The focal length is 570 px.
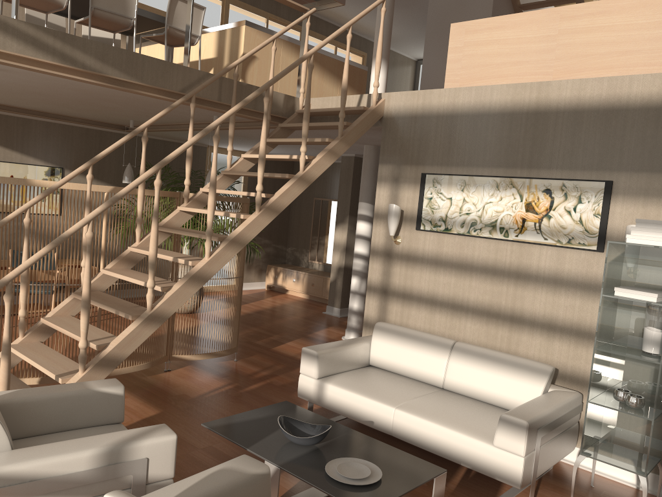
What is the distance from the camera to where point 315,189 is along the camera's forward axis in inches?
407

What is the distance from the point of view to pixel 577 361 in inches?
159

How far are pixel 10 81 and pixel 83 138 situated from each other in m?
2.71

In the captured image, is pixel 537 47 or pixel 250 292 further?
pixel 250 292

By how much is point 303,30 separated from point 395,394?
149 inches

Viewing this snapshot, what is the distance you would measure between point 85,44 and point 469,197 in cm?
313

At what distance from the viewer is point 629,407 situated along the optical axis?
335 cm

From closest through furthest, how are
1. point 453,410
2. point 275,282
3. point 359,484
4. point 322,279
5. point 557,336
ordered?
point 359,484 < point 453,410 < point 557,336 < point 322,279 < point 275,282

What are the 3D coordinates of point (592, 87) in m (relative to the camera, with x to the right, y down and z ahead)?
(1.82, -1.12, 3.98)

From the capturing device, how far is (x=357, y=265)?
701 cm

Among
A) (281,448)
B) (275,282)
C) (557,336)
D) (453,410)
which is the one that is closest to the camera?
(281,448)

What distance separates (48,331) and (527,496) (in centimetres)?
341

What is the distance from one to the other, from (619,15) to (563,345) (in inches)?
93.3

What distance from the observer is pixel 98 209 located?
3340 mm

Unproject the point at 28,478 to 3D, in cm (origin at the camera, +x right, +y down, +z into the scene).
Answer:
(-116, 88, 220)

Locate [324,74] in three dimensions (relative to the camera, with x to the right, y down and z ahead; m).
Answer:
(-0.09, -2.28, 7.50)

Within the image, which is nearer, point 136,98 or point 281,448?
point 281,448

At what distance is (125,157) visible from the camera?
821 cm

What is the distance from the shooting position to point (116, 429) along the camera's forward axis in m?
3.01

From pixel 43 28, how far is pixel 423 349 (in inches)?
140

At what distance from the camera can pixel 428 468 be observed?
3.09m

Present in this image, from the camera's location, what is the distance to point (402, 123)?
5046mm
